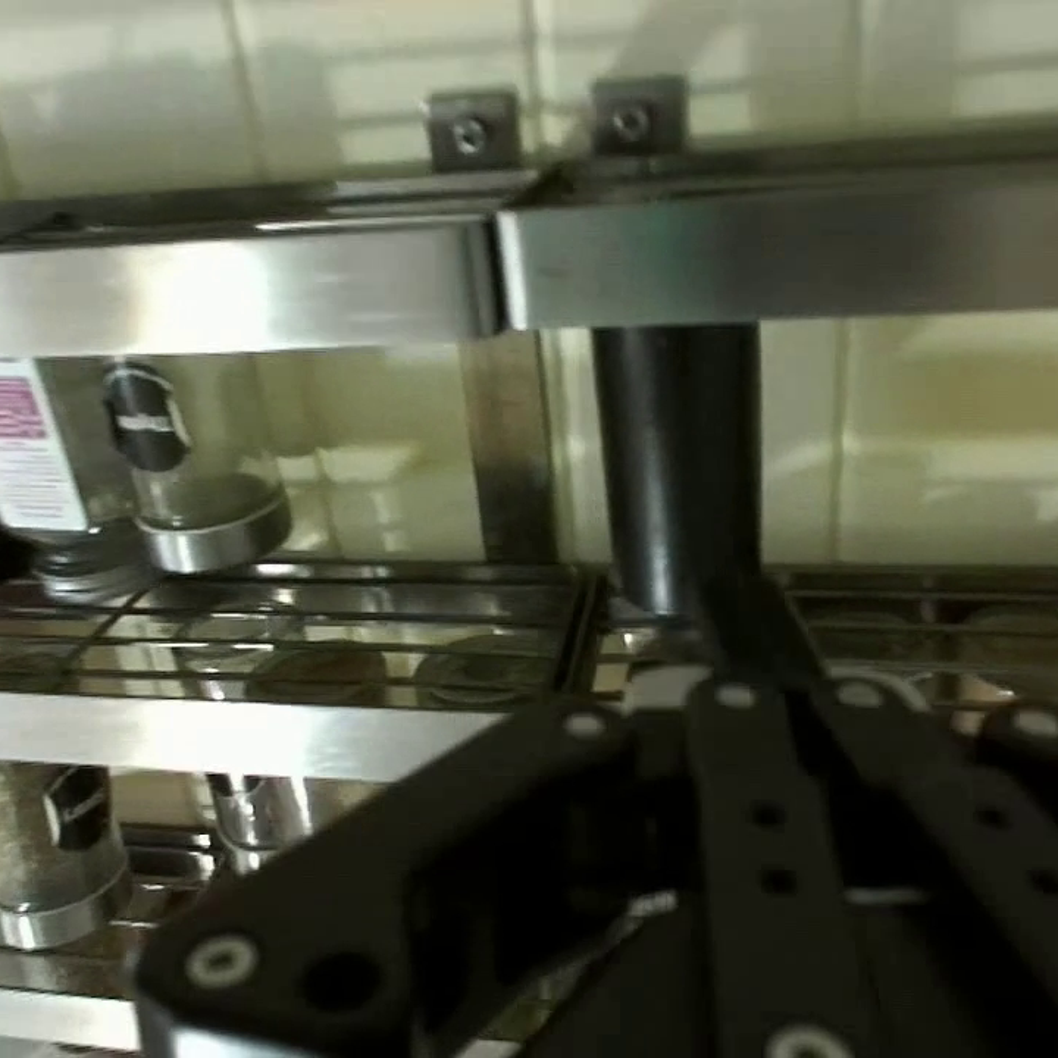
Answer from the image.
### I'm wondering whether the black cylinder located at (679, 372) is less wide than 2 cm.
no

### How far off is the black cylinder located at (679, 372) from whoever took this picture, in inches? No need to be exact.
9 in

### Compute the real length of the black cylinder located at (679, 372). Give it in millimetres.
67 mm

